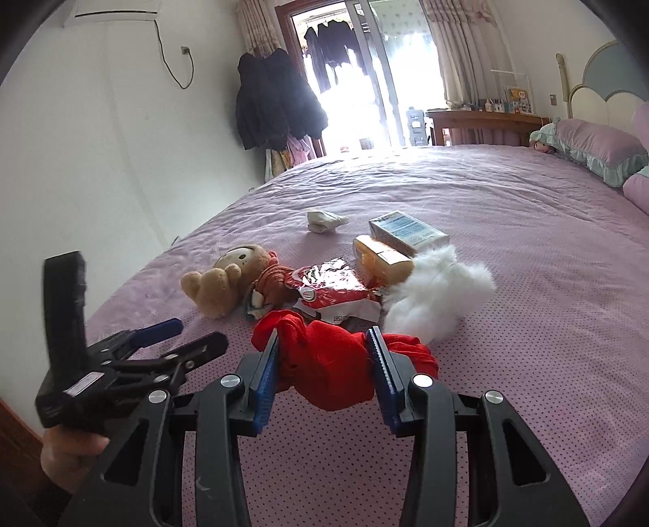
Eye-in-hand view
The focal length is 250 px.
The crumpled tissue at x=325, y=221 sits 0.40 m from the camera.
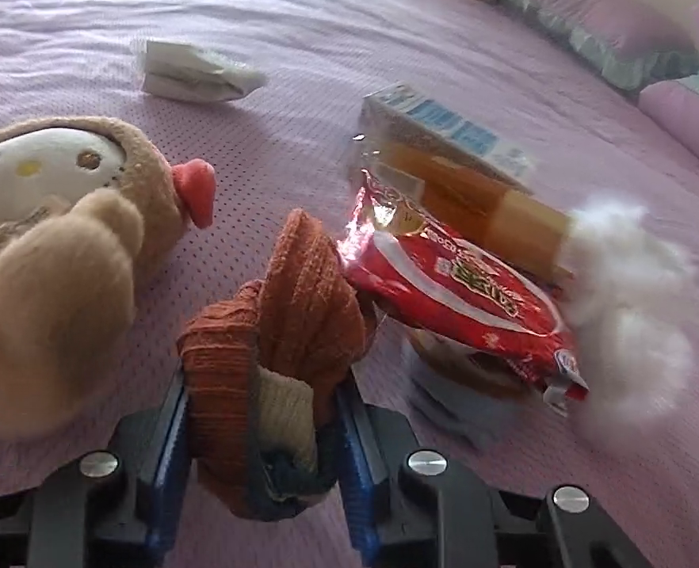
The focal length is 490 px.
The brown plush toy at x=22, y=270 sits 0.08 m from the camera.
